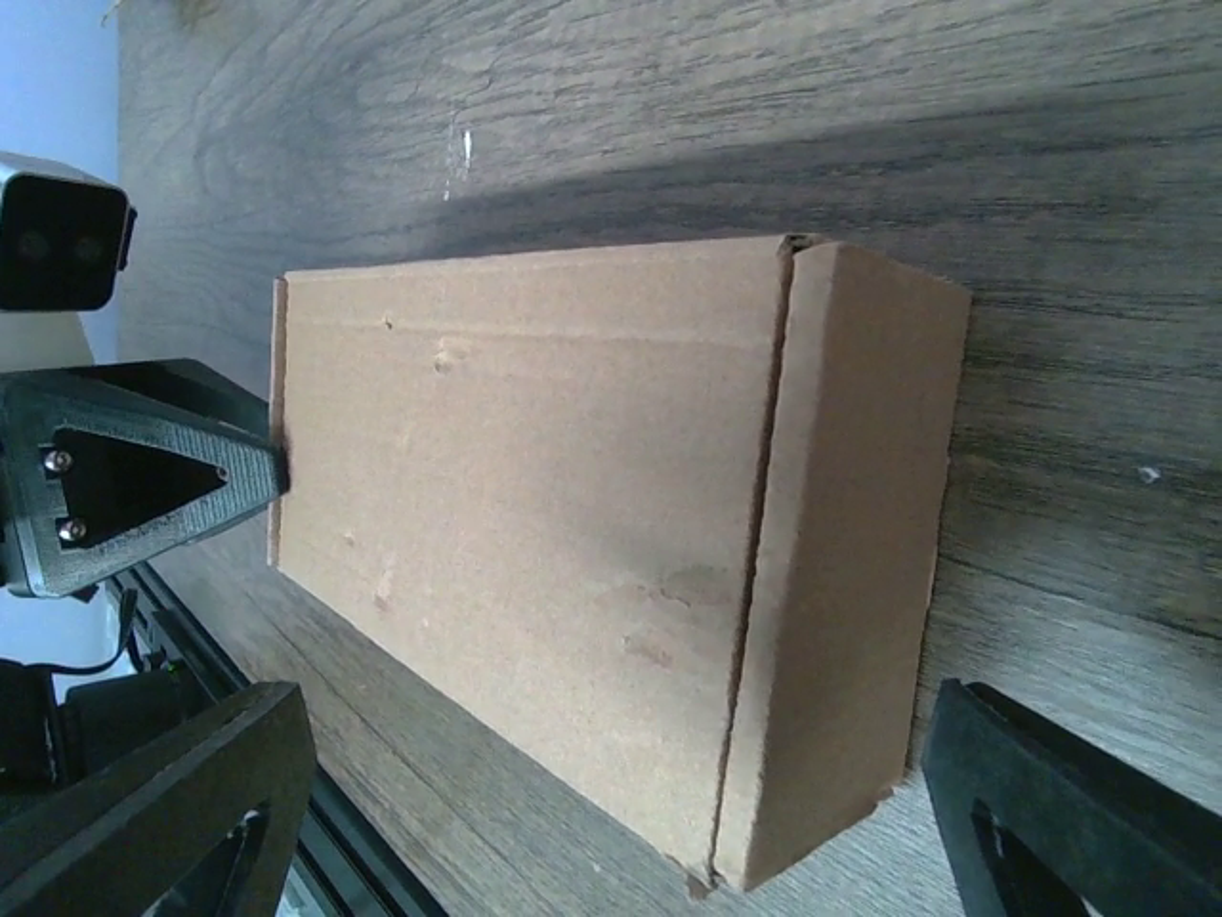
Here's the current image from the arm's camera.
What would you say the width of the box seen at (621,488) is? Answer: 90 mm
